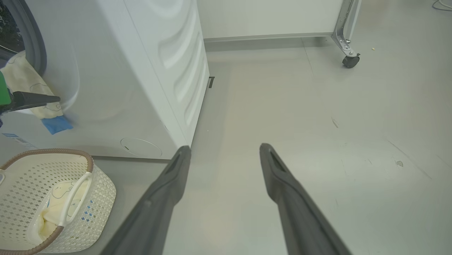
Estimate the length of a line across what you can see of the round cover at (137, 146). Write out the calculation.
True size ≈ 10.9 cm
Opposite edges: (121, 141), (161, 154)
Size in the image = √((161 - 121)² + (154 - 141)²) = 42 px
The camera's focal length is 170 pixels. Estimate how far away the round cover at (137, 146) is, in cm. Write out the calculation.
Depth = focal length × true size / size in the image = 170 × 10.9 / 42 = 44.1 cm
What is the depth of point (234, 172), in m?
0.497
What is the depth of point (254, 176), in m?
0.485
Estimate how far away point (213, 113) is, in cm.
64.9
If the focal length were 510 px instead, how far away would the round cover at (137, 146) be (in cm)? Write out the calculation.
Depth = focal length × true size / size in the image = 510 × 10.9 / 42 = 132.4 cm
